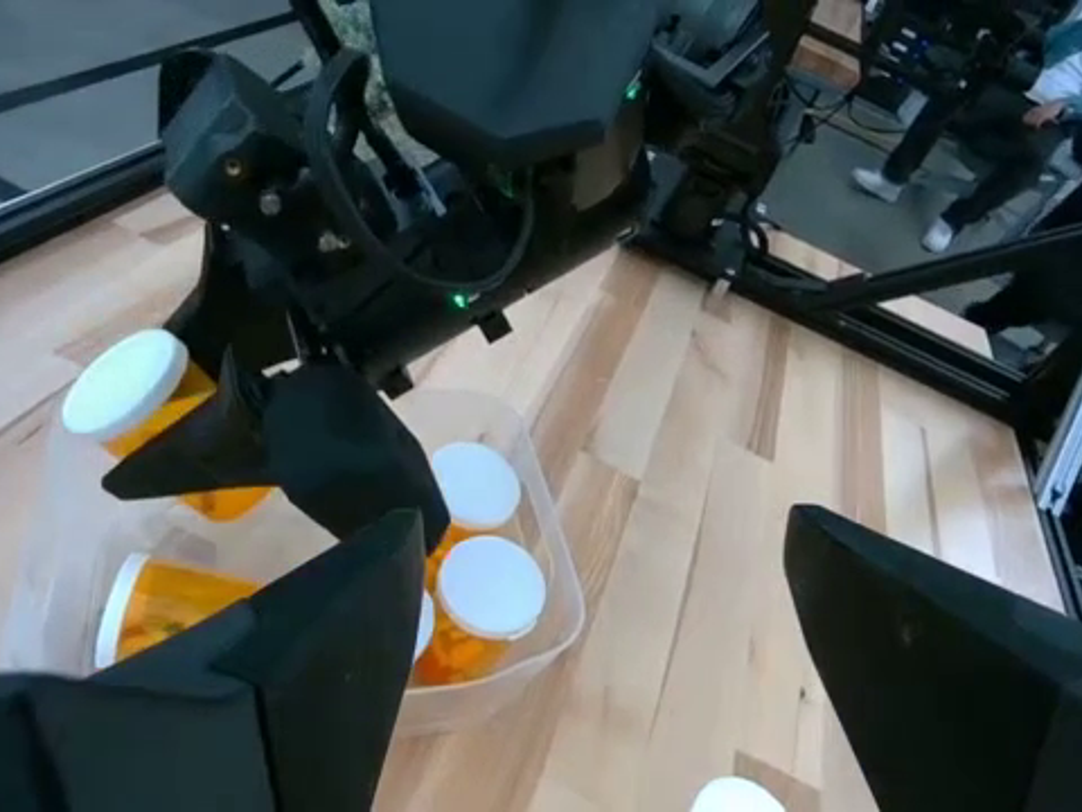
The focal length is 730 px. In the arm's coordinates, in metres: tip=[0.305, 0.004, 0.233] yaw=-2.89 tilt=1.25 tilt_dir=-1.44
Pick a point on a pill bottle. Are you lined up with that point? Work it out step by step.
Pill bottle: at (488, 578)
Going straight down, the gripper lands: below the image
Error right in the image ≈ 0.023 m
Error up in the image ≈ 0.116 m
Image right, in the arm's axes = (cos(yaw), sin(yaw)) = (cos(-2.89), sin(-2.89)) = (-0.969, -0.249)
Image up, in the arm's axes = (-sin(yaw), cos(yaw)) = (0.249, -0.969)
Move = error right × image right + error up × image up = 0.023 × (-0.969, -0.249) + 0.116 × (0.249, -0.969) = (0.007, -0.118) m
New position = tip + move = (0.305, 0.004) + (0.007, -0.118) = (0.312, -0.114) m
Length of the move = √(0.007² + (-0.118)²) = 0.118 m
Lined up (within 0.02 m)? 0.118 ≥ 0.02, so no
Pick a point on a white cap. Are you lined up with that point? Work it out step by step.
White cap: at (127, 382)
Going straight down, the gripper lands: below the image
Error right in the image ≈ -0.121 m
Error up in the image ≈ 0.124 m
Image right, in the arm's axes = (cos(yaw), sin(yaw)) = (cos(-2.89), sin(-2.89)) = (-0.969, -0.249)
Image up, in the arm's axes = (-sin(yaw), cos(yaw)) = (0.249, -0.969)
Move = error right × image right + error up × image up = -0.121 × (-0.969, -0.249) + 0.124 × (0.249, -0.969) = (0.148, -0.090) m
New position = tip + move = (0.305, 0.004) + (0.148, -0.090) = (0.453, -0.086) m
Length of the move = √(0.148² + (-0.090)²) = 0.173 m
Lined up (within 0.02 m)? 0.173 ≥ 0.02, so no
